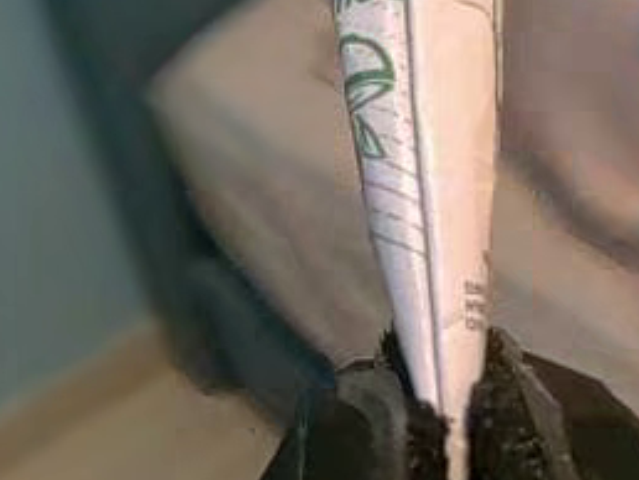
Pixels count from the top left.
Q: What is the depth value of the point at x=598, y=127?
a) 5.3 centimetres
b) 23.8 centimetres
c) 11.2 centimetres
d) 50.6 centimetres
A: d
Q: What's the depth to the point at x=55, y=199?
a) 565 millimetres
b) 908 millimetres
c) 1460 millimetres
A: b
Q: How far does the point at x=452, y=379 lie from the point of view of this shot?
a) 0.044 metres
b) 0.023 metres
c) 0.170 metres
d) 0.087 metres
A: d
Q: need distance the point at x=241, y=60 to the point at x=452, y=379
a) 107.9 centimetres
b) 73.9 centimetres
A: b
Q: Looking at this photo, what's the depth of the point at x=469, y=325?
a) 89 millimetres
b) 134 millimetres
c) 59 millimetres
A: a
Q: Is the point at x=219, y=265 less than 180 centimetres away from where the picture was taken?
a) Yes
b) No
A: a
